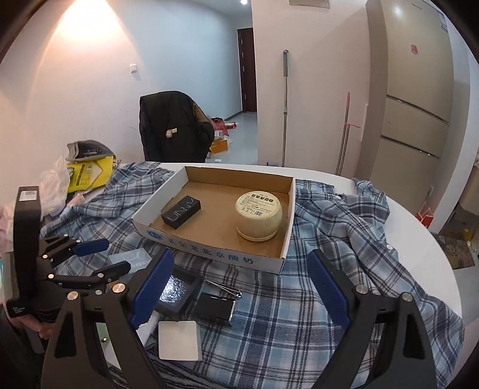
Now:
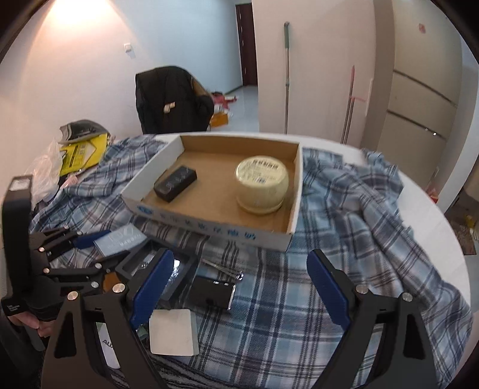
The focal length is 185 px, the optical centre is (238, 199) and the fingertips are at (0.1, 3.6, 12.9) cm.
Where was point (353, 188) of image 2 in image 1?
[341, 216]
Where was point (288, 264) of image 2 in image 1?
[280, 285]
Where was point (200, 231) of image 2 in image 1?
[204, 255]
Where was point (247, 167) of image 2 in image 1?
[246, 200]
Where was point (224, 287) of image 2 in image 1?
[225, 301]
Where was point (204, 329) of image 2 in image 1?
[207, 339]
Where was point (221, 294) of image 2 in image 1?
[223, 308]
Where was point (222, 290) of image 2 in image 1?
[223, 304]
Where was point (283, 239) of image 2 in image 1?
[277, 263]
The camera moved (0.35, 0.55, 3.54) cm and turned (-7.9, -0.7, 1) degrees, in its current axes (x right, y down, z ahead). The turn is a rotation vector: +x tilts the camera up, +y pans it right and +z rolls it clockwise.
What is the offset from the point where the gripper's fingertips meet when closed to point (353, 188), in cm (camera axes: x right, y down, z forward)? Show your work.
Same point in image 1: (341, 216)
Lens distortion: too large to triangulate
Estimated depth ≈ 23.8 cm
Right of the camera ≈ 17.3 cm
Down from the camera ≈ -1.8 cm
From the fingertips = (right, down, depth) - fingertips = (17.3, -1.8, 23.8) - (0.1, 3.6, 12.9) = (17.2, -5.4, 10.9) cm
Would the fingertips close on that exact spot? no
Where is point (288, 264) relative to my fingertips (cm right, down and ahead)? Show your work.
Same point in image 1: (280, 285)
Lens distortion: small
Without the rotation = (280, 285) rotated by (7.9, 0.7, -1) degrees = (281, 255)
Shift in y = 255 - 264 = -9 px, too small to triangulate
Estimated depth ≈ 18.6 cm
Right of the camera ≈ 5.4 cm
Down from the camera ≈ 7.1 cm
From the fingertips = (right, down, depth) - fingertips = (5.4, 7.1, 18.6) - (0.1, 3.6, 12.9) = (5.3, 3.5, 5.7) cm
Would the fingertips close on that exact spot? no
